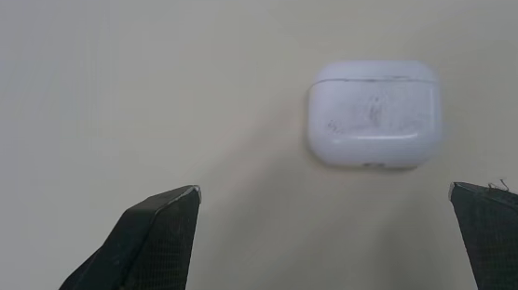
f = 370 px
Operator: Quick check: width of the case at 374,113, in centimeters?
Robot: Just about 4.7 centimeters.
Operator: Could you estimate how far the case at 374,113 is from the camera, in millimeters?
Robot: Estimated at 125 millimeters.
